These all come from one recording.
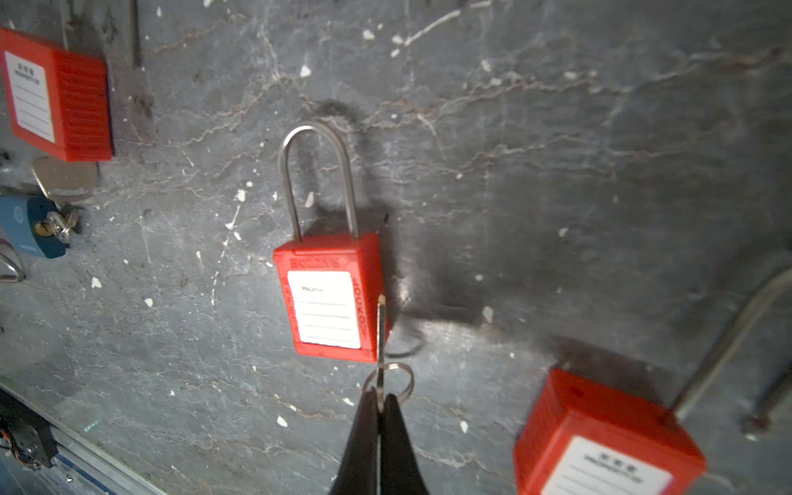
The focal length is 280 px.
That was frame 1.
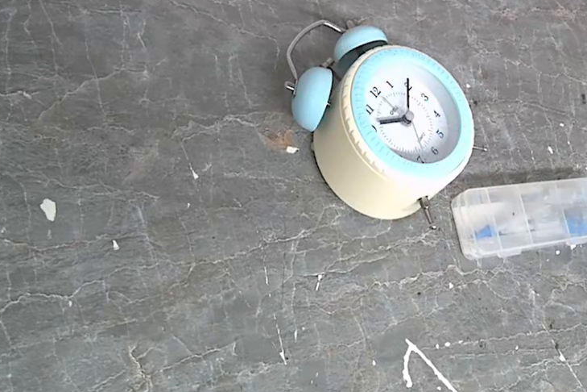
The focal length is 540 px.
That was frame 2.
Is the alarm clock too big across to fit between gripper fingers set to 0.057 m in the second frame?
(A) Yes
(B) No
A
